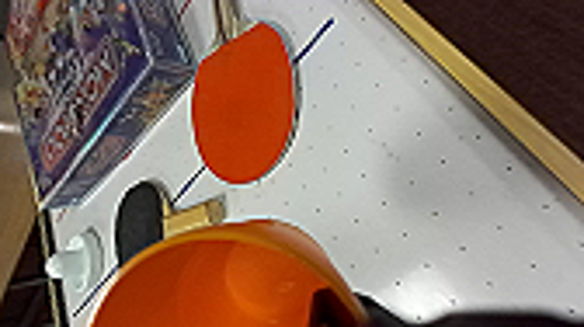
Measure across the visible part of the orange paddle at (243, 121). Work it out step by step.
Real size ~ 16.0 cm
Edge pixels: (243, 26), (243, 182)
Size in pixels = 182 - 26 = 156 px
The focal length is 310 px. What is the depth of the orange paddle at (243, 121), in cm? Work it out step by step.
Distance from the camera = focal length * real size / size in pixels = 310 * 16.0 / 156 = 31.8 cm
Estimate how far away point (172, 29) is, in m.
0.383
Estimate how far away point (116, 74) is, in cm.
38.5
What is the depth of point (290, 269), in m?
0.146
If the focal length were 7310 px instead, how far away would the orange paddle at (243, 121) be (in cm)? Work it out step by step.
Distance from the camera = focal length * real size / size in pixels = 7310 * 16.0 / 156 = 749.7 cm
